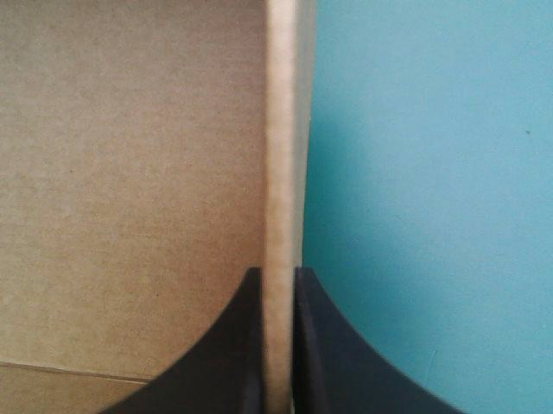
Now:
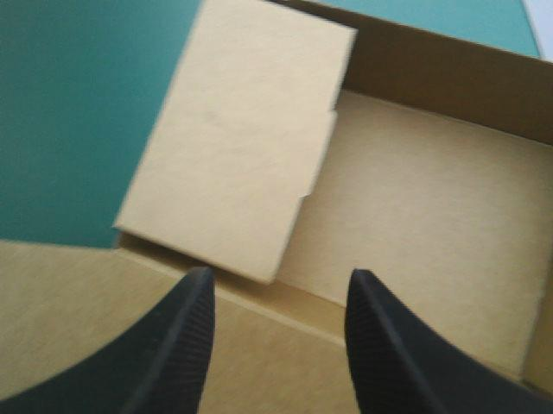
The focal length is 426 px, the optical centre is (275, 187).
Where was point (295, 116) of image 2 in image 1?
out of view
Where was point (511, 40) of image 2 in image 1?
out of view
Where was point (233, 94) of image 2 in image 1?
out of view
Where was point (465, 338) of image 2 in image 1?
out of view
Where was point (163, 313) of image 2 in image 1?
on the gripper
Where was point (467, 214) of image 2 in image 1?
out of view
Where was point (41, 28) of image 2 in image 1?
out of view
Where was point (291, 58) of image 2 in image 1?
out of view
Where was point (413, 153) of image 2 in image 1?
out of view
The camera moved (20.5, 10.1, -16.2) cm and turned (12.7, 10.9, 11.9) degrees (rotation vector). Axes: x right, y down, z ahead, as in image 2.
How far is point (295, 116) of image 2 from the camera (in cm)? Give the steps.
Same point in image 1: out of view, so can't triangulate
Estimated depth ≈ 26.4 cm
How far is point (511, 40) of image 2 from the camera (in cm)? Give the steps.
Same point in image 1: out of view, so can't triangulate
Estimated depth ≈ 39.1 cm
